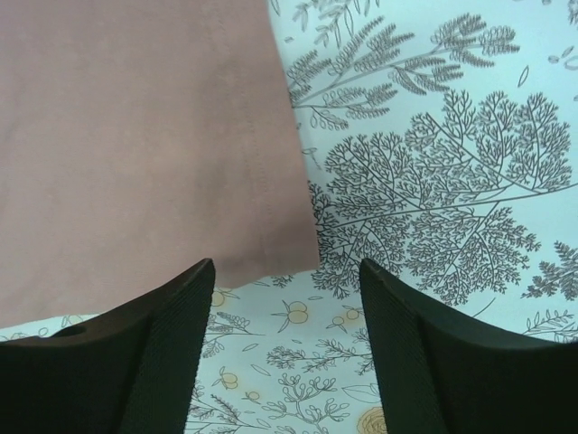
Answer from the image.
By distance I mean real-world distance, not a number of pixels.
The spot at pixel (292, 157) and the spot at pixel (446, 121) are 0.069 meters apart.
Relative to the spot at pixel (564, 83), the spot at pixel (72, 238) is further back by 0.045 meters.
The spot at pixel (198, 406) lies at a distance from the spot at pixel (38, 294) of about 0.121 meters.
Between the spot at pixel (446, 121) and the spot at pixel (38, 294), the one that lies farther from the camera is the spot at pixel (38, 294).
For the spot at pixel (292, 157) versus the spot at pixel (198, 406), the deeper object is the spot at pixel (198, 406).
